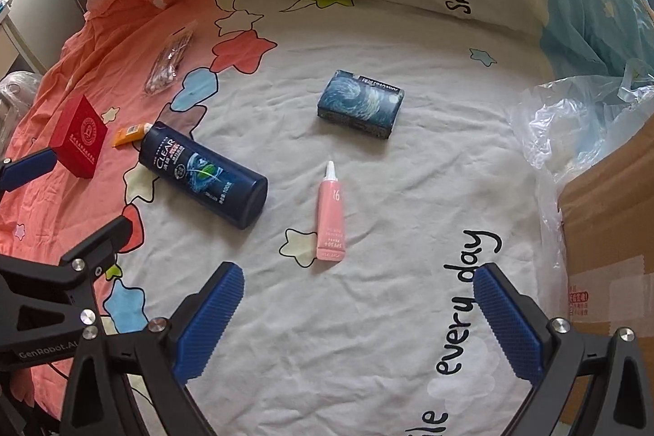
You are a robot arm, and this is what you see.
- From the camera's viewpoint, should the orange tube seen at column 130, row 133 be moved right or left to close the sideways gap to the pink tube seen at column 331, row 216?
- Right.
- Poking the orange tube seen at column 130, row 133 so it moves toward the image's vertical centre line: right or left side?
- Left.
